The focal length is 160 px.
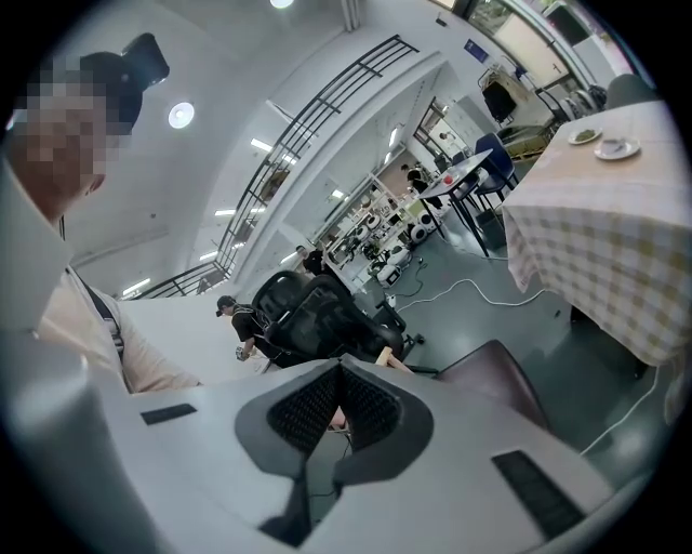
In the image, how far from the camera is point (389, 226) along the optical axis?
326.9 centimetres

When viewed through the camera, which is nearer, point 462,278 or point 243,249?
point 462,278

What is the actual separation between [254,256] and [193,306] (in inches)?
88.49

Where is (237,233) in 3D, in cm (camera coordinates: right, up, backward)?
(-280.0, 127.4, -386.1)

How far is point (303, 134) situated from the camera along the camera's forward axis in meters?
2.695

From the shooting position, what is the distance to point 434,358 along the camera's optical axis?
1006mm

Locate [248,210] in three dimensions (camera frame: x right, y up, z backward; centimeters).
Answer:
(-233.5, 175.3, -357.1)

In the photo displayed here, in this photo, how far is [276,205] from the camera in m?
3.096

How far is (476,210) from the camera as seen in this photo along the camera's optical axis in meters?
1.829

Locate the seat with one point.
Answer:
(497, 373)

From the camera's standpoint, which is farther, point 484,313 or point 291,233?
point 291,233

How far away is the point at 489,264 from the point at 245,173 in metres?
5.678

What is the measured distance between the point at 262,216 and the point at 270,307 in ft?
10.979

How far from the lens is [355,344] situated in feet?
2.643

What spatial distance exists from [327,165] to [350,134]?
724 millimetres

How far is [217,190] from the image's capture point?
3503mm

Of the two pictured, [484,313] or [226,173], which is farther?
[226,173]

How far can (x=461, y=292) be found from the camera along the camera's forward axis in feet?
4.012
